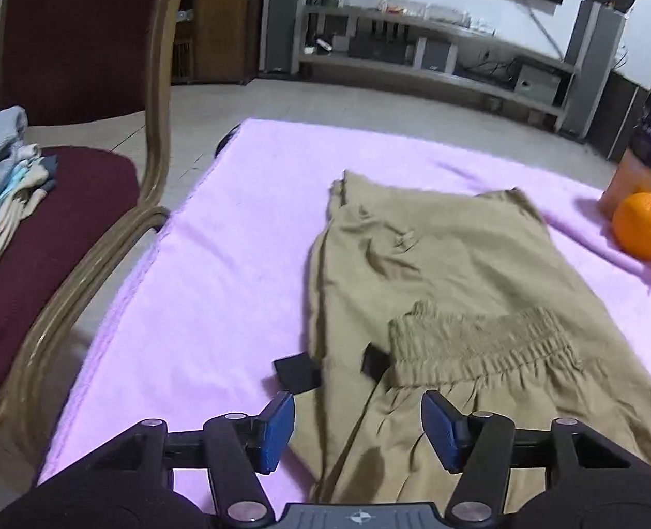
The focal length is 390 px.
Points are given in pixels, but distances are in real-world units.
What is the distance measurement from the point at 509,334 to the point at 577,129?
95.52 inches

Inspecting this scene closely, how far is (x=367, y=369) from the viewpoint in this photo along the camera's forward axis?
23.2 cm

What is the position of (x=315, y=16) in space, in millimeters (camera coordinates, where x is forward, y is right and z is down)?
(1899, -98, -1455)

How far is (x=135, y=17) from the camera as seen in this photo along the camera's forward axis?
332mm

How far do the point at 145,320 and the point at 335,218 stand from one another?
0.599 feet

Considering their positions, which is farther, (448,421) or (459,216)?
(459,216)

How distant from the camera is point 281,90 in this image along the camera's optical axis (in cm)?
198.0

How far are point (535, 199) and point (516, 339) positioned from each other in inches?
11.75

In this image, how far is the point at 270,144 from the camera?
49.9cm

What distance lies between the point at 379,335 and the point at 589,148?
8.158 ft

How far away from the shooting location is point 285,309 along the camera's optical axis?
28.6 centimetres

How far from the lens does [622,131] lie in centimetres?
168.5

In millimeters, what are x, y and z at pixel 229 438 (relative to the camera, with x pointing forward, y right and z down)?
(84, -24, 42)

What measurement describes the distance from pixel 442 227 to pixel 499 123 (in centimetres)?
196.0

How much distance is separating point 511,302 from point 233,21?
6.951 feet

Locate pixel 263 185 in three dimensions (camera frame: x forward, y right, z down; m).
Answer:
(0.419, -0.069, -0.088)

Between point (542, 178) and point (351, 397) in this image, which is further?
point (542, 178)

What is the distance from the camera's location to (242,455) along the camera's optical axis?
76mm

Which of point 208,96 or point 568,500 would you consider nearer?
point 568,500

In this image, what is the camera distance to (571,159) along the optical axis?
5.636 ft

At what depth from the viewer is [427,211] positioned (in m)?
0.361

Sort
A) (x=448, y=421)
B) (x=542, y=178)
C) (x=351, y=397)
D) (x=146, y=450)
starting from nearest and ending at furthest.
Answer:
(x=146, y=450) < (x=448, y=421) < (x=351, y=397) < (x=542, y=178)

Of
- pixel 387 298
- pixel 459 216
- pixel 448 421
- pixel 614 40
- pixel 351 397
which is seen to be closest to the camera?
pixel 448 421
